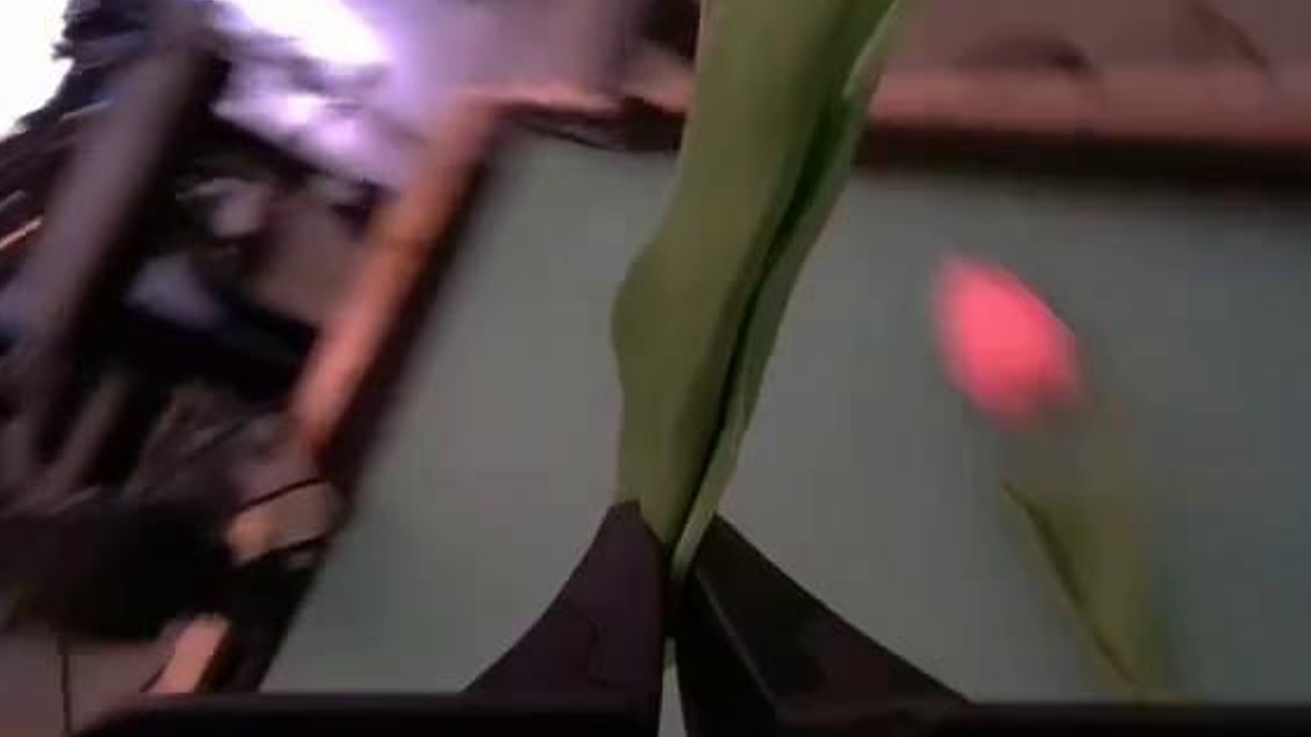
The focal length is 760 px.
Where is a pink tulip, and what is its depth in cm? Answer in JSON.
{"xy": [1005, 340], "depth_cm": 23.3}
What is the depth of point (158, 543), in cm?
46.4
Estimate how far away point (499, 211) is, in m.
0.494
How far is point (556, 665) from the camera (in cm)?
6.2
